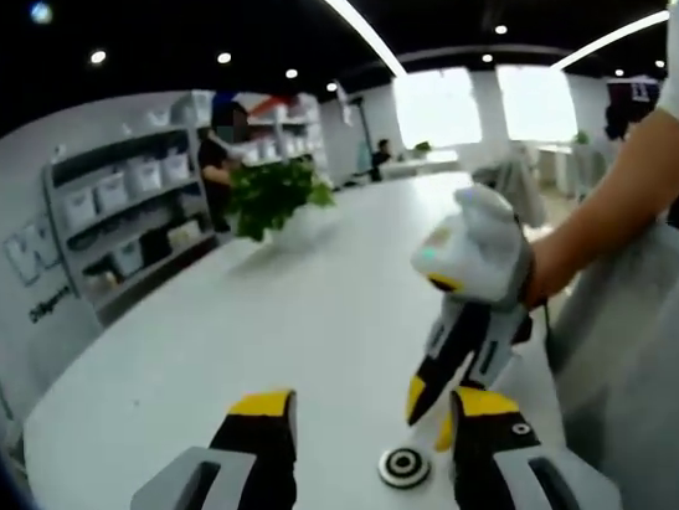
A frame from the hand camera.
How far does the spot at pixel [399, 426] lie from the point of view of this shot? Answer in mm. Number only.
211
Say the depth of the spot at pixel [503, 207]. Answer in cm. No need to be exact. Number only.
14
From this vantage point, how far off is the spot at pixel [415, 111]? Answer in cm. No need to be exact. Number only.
433
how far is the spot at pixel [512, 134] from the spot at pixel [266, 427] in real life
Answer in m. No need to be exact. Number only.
5.32
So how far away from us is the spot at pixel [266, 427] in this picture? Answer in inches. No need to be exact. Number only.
3
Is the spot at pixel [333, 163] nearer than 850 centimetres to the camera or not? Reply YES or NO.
YES
